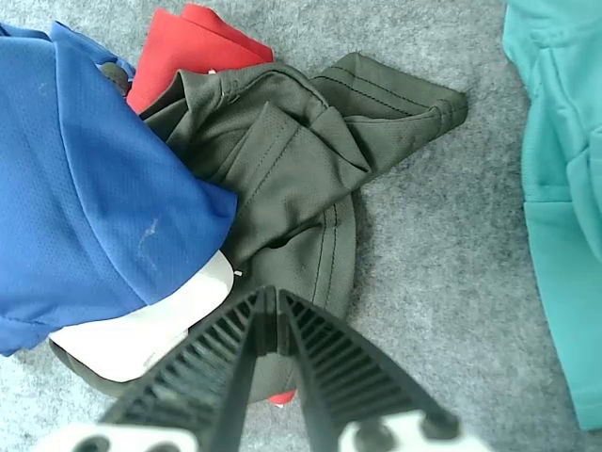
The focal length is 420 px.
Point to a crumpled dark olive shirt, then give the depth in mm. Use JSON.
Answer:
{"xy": [293, 161], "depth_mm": 199}

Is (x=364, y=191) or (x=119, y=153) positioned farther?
(x=364, y=191)

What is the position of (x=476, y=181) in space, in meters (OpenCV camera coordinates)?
(0.087, -0.022, 0.209)

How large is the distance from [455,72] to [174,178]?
148mm

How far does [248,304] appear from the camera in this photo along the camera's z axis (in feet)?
0.397

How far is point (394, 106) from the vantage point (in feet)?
0.715

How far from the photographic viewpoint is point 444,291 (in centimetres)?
21.1

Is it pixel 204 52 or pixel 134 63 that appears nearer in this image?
pixel 204 52

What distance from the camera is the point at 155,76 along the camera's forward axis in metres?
0.206

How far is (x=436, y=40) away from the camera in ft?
0.718

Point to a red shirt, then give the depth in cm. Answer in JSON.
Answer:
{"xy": [202, 33], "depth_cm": 20.3}

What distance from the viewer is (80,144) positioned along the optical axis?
16.1 cm

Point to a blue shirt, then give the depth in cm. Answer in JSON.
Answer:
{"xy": [75, 179], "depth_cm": 16.1}

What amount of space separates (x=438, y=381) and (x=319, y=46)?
188 mm

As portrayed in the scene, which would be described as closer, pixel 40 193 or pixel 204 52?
pixel 40 193

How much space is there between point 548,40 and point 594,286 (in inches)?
4.56

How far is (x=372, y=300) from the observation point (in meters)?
0.222

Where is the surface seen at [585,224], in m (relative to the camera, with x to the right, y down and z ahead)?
(0.126, -0.001, 0.188)

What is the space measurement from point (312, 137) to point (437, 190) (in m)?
0.071

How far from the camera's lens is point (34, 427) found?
291 millimetres
